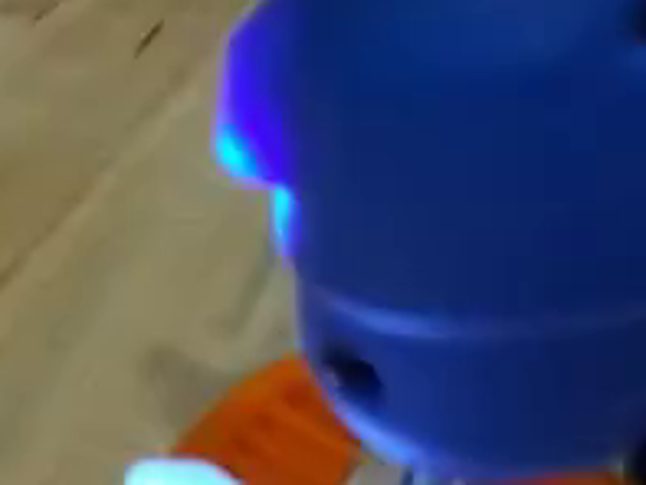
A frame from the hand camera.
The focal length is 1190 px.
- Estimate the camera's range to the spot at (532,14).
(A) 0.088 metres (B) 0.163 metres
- A
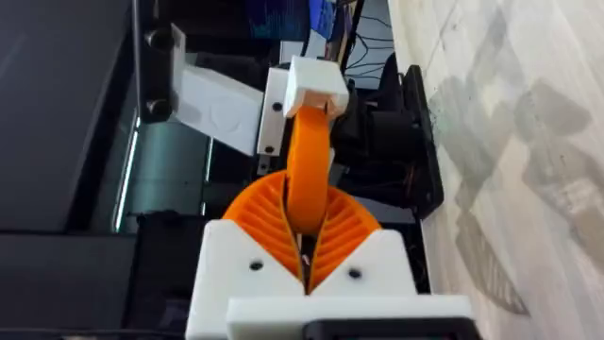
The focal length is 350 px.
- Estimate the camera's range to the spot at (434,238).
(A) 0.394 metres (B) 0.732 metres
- A
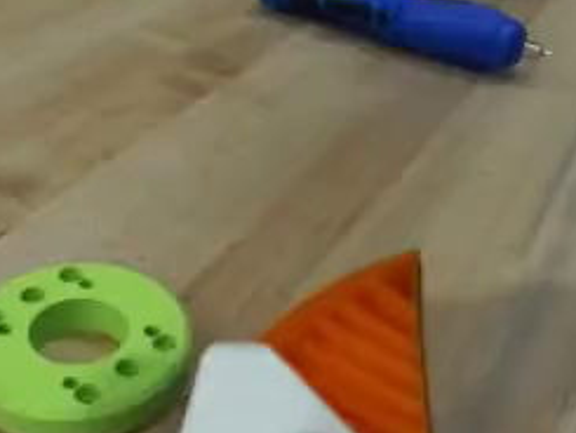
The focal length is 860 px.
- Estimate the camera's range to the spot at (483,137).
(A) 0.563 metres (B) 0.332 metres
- A
